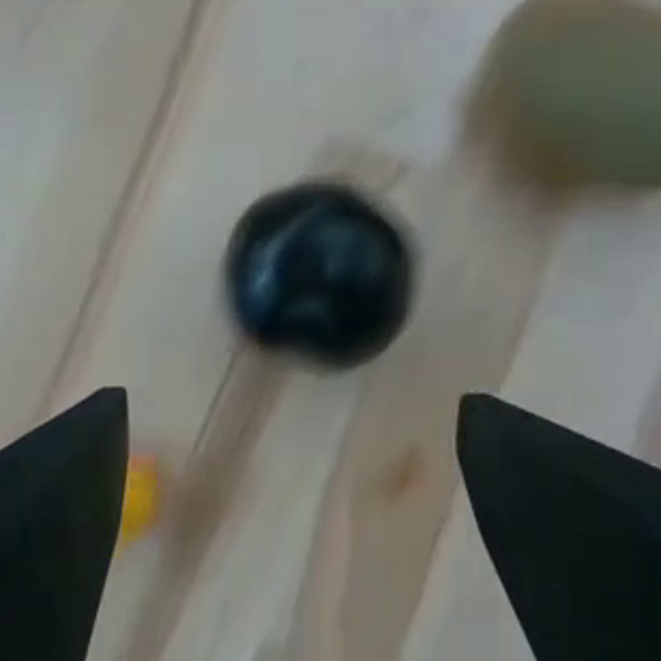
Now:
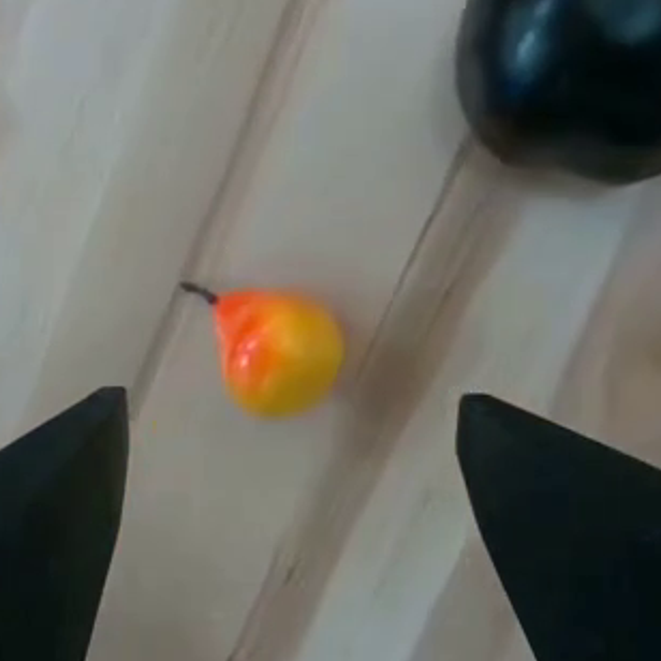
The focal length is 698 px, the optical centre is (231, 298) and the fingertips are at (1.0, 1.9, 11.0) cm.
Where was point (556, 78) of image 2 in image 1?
[283, 303]
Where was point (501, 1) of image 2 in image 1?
[246, 248]
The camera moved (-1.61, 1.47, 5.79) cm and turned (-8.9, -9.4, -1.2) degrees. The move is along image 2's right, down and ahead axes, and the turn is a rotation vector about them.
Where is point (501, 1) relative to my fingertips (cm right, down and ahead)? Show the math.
Same point in image 1: (246, 248)
Lens distortion: small
With the camera's turn undone = (246, 248) rotated by (8.9, 9.4, 1.2) degrees = (366, 136)
Parallax in x = 366 - 501 = -135 px
Pixels from centre = 366 - 231 = 135 px
Depth = (focal length · move right - pixels from centre · move ahead) / parallax = (698 · (-1.61) - 135 · 5.79) / (-135) = (-1123.78 - 781.65) / (-135) = -1905.43 / (-135) = 14.1 cm
Right of the camera = (x - centre x) · depth / focal length = (501 - 231) · 14.1 / 698 = 5.5 cm
Down from the camera = (y - centre y) · depth / focal length = (1 - 298) · 14.1 / 698 = -6.0 cm
From the fingertips = (right, down, depth) - fingertips = (5.5, -6.0, 14.1) - (1.0, 1.9, 11.0) = (4.5, -7.9, 3.1) cm
Between the fingers? no
